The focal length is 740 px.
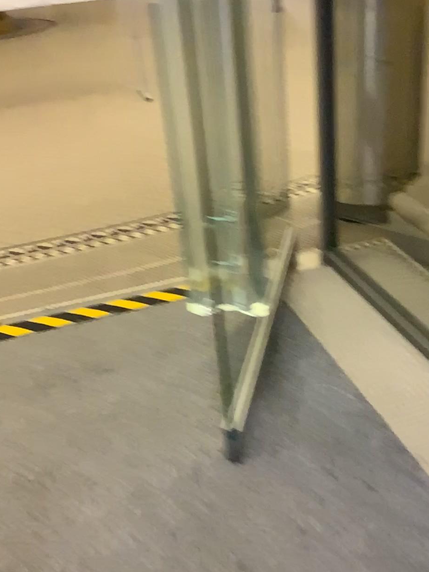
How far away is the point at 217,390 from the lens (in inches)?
88.2

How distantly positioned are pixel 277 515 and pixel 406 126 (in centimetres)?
174

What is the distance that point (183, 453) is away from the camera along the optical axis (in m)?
2.01

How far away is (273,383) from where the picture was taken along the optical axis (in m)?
2.24

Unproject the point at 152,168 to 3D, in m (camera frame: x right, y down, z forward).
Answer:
(-0.35, -0.67, 4.18)

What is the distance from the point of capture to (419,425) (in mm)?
2001

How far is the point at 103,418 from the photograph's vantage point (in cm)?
218

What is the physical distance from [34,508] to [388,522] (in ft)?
2.87

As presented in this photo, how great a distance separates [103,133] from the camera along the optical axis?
16.2 ft

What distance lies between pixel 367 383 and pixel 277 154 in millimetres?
1266

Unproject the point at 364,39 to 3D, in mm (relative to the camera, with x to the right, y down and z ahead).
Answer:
(604, -994, 2925)

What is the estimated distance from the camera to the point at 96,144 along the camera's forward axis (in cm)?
473

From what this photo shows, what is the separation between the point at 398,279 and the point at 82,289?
1233 mm

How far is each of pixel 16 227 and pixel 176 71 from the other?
7.07 feet

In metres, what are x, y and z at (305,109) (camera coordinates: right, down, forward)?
(0.37, -0.73, 3.00)

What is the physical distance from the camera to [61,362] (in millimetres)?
2477

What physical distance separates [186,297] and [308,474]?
1.05 metres

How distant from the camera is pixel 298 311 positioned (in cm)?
264
